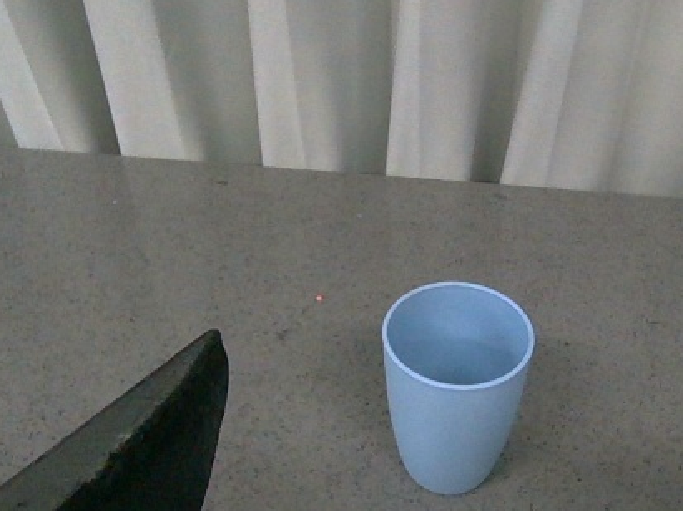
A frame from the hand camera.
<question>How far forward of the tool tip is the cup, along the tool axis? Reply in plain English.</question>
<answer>Still 221 mm.</answer>
